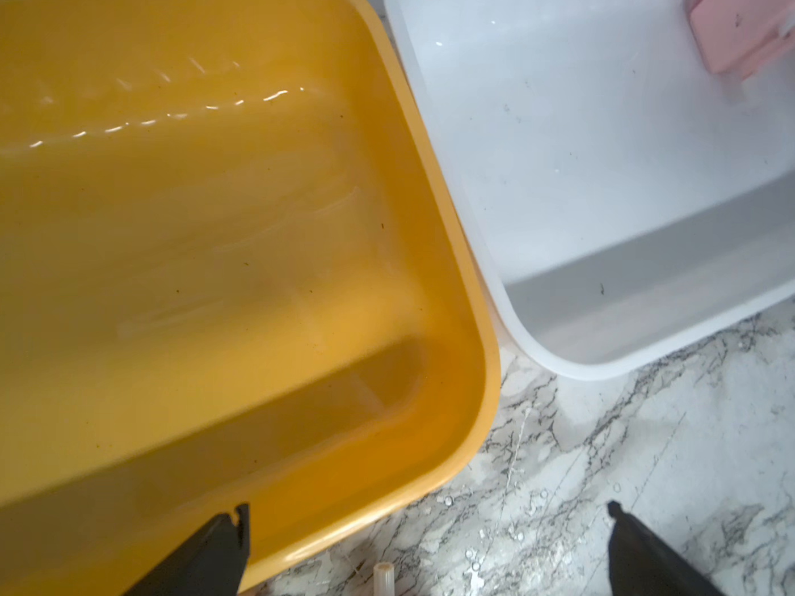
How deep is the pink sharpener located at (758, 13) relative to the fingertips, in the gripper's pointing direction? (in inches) 10.0 in.
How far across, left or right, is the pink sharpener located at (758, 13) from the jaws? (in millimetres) Right by 230 mm.
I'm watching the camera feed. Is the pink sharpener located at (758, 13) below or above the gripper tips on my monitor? Above.
